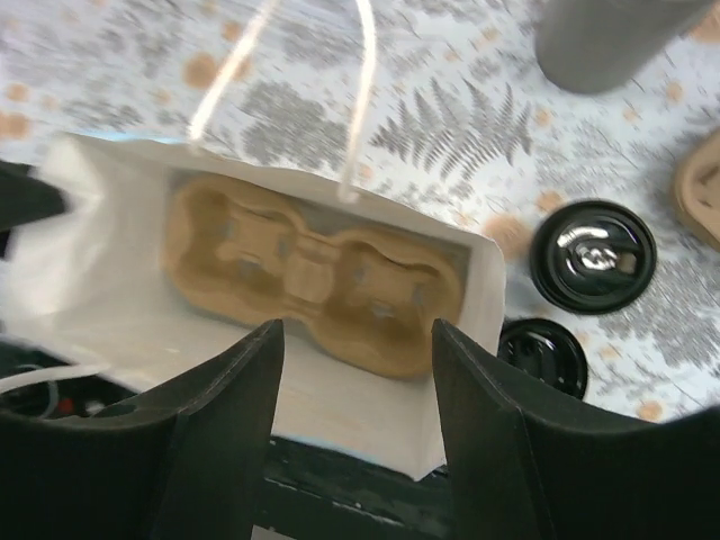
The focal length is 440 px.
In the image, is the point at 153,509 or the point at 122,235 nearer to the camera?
the point at 153,509

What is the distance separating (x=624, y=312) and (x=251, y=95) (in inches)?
17.13

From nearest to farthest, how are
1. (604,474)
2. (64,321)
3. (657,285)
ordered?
(604,474)
(64,321)
(657,285)

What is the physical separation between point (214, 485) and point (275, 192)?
23.3cm

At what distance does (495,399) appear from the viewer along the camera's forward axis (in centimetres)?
8.1

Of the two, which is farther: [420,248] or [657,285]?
[657,285]

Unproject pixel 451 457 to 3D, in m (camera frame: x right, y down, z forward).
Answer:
(0.024, 0.048, 0.115)

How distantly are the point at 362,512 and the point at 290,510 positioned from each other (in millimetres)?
80

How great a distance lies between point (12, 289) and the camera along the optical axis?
21.7cm

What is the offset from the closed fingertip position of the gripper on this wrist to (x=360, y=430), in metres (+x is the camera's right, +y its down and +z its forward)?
(0.001, 0.060, 0.075)

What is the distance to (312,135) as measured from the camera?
1.507 feet

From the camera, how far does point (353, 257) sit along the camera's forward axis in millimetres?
320

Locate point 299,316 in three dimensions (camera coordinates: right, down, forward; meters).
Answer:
(-0.044, 0.031, 0.325)

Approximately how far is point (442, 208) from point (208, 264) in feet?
0.76

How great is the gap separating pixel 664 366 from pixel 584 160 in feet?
0.69

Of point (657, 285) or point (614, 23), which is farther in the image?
point (657, 285)

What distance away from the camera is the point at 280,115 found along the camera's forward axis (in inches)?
18.26

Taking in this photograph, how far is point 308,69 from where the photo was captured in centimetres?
45.7

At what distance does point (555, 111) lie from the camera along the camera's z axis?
420 mm

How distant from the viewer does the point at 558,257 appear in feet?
1.06

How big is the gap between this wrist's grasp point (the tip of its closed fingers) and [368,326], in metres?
0.19

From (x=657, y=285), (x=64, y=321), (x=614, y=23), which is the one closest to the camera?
(x=64, y=321)

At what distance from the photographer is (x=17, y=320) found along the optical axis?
22.0 cm

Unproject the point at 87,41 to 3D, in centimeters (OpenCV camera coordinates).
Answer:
(-31.2, -26.7, 49.8)

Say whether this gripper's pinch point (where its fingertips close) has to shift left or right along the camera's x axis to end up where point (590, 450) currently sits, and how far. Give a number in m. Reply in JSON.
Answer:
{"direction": "right", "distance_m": 0.026}

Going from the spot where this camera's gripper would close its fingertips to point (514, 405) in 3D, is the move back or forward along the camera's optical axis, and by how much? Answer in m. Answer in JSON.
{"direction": "back", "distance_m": 0.072}

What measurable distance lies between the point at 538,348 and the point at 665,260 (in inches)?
6.41
